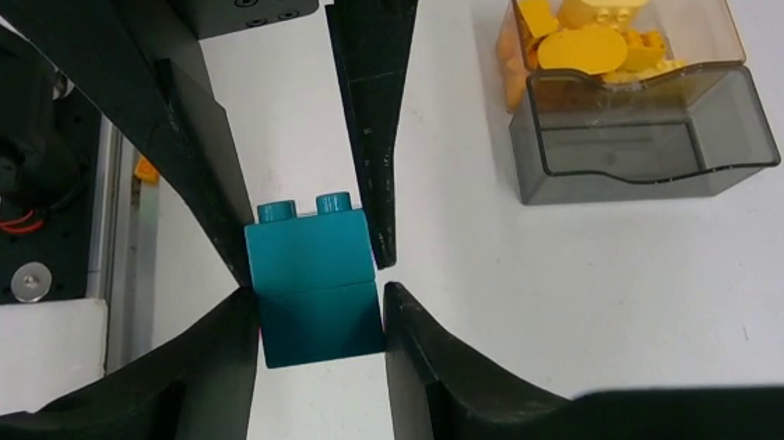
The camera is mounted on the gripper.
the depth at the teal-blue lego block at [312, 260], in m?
0.14
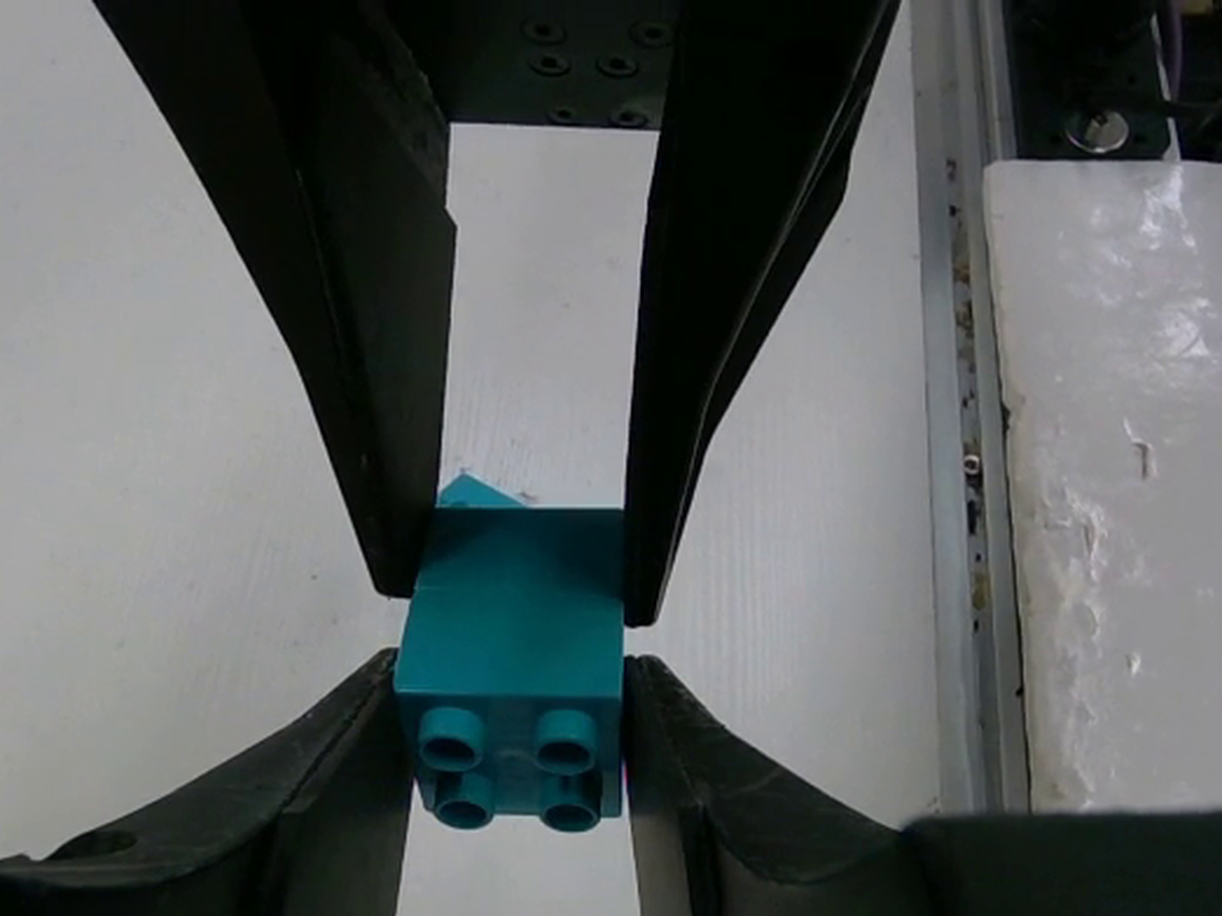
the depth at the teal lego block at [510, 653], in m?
0.13
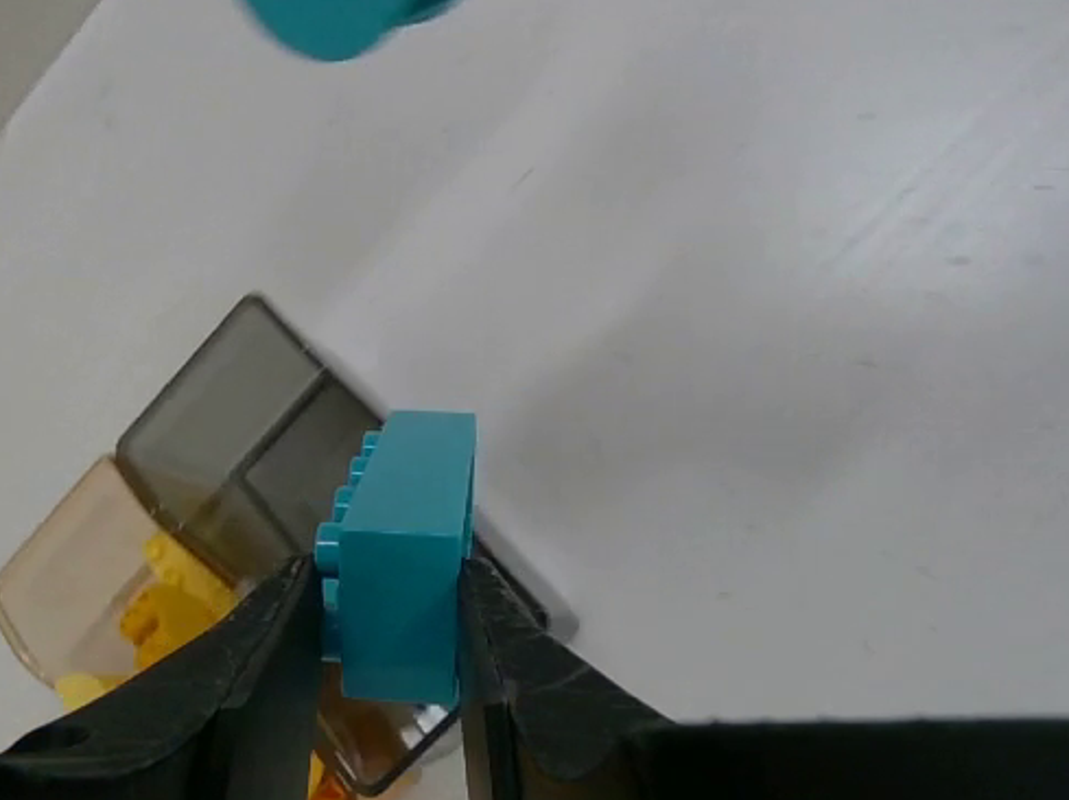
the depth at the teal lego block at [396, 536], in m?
0.13
